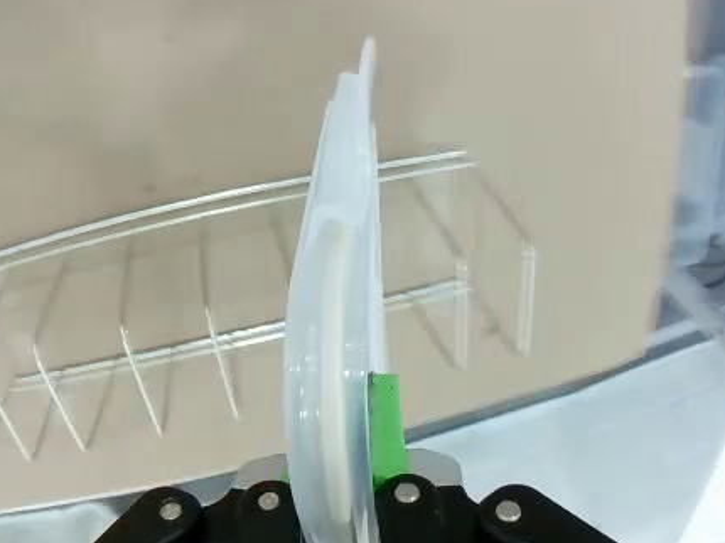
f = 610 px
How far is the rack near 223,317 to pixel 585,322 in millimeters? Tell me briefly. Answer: It comes to 247 mm.
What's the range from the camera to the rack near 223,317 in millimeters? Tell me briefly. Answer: The rack near 223,317 sits about 357 mm away.
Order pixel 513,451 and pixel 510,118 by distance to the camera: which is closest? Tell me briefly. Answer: Pretty sure it's pixel 510,118.
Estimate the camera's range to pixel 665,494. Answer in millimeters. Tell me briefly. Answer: Its depth is about 1424 mm.
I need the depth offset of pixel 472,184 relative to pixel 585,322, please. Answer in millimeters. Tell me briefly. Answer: I'd say -68 mm.
